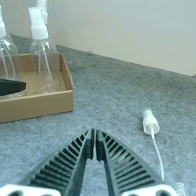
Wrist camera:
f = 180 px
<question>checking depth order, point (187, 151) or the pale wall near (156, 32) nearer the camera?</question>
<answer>It looks like point (187, 151) is nearer.</answer>
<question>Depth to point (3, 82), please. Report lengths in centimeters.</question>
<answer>Maybe 25.6 cm.</answer>
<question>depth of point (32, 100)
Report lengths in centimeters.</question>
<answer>Maybe 26.8 cm.</answer>
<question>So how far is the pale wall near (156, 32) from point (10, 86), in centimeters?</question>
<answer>30.5 cm</answer>
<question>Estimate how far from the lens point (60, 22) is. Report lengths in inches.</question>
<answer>19.0 in from the camera.</answer>
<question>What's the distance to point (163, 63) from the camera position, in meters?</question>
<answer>I'd estimate 0.418 m.</answer>
